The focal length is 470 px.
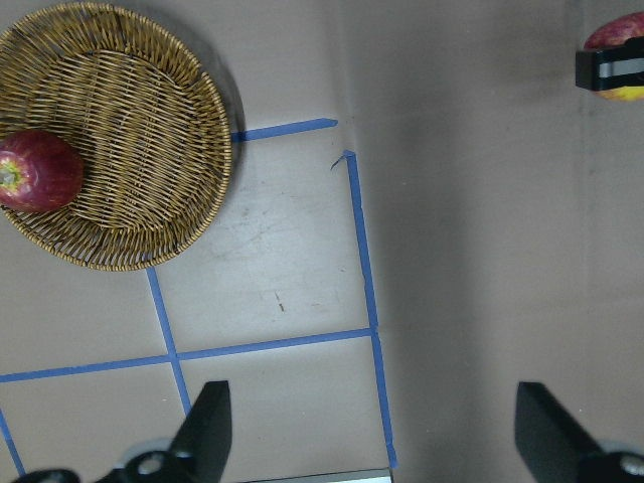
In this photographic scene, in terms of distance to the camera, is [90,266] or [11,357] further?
[11,357]

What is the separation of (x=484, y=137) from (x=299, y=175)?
0.193m

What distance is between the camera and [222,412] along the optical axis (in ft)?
0.456

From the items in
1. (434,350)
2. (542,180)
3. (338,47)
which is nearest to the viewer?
(338,47)

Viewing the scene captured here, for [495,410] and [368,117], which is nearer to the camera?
[368,117]

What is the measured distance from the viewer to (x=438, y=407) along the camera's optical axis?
1.820 feet

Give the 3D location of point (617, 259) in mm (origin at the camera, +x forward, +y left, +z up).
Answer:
(505, -316, -20)

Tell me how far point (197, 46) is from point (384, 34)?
0.183 metres

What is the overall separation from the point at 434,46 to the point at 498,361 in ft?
1.157

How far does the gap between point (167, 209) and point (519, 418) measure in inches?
16.77

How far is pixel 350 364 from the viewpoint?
54.2cm

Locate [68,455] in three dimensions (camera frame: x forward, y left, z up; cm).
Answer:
(58.0, 32.2, -26.9)

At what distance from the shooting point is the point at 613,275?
510mm

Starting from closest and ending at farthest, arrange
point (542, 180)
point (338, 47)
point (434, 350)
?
1. point (338, 47)
2. point (542, 180)
3. point (434, 350)

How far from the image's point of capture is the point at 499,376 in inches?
21.38

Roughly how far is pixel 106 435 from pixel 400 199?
0.457 meters

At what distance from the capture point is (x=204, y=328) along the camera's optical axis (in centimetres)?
53.3

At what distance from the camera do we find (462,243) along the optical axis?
50.3 cm

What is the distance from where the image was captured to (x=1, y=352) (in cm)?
54.4

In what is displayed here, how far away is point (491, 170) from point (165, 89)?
340 mm

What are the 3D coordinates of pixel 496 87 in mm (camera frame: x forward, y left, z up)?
(461, -169, 152)

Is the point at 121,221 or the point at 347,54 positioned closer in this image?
the point at 347,54

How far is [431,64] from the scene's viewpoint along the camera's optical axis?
0.457 meters
